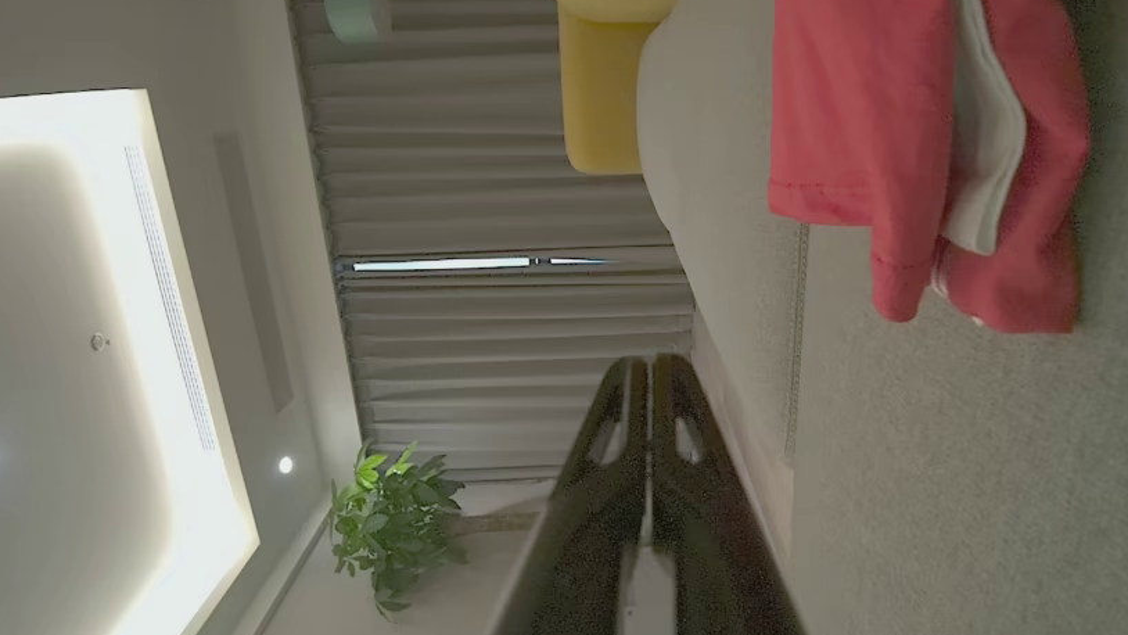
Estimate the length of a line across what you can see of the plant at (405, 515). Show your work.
True size ~ 74.1 cm
Edge pixels: (335, 570), (452, 480)
Size in pixels = sqrt((452 - 335)**2 + (570 - 480)**2) = 148 px
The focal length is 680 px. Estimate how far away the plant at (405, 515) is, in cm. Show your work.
Distance from the camera = focal length * true size / size in pixels = 680 * 74.1 / 148 = 340.5 cm
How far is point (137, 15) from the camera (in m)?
2.64
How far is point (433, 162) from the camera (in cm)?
365.2
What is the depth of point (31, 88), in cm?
214.1
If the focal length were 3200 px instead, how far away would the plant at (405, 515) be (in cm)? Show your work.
Distance from the camera = focal length * true size / size in pixels = 3200 * 74.1 / 148 = 1602.2 cm
